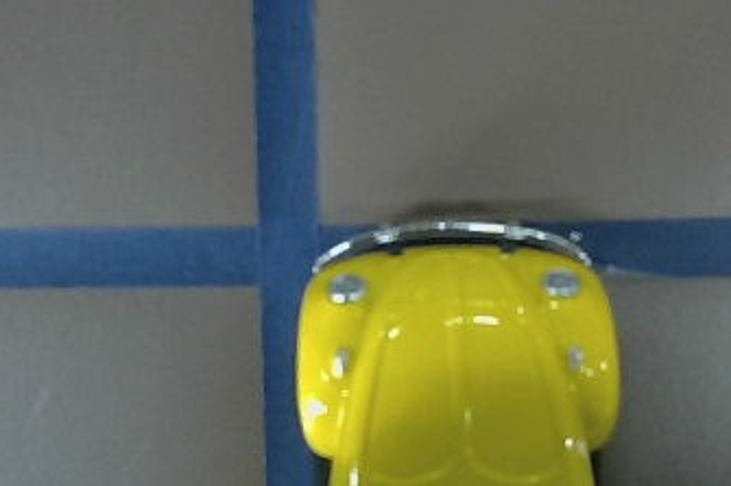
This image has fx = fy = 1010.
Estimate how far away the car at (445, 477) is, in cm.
13.7
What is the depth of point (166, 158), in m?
0.168
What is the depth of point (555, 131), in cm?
16.7
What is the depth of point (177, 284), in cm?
17.0
